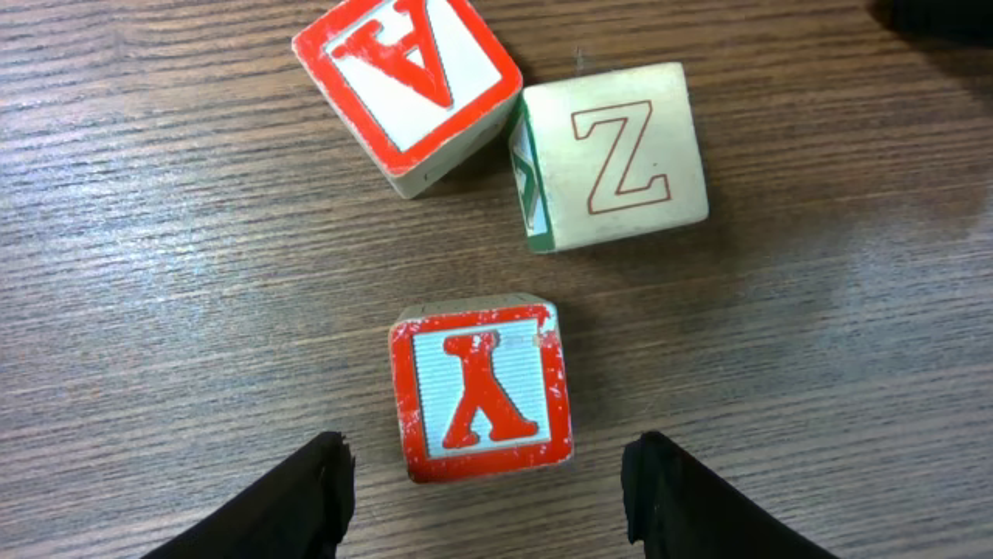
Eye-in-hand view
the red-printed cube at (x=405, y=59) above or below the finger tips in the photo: above
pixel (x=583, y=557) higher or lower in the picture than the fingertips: lower
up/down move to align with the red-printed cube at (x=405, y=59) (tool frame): up: 6.8 cm
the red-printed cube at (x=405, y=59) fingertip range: 7.4 cm
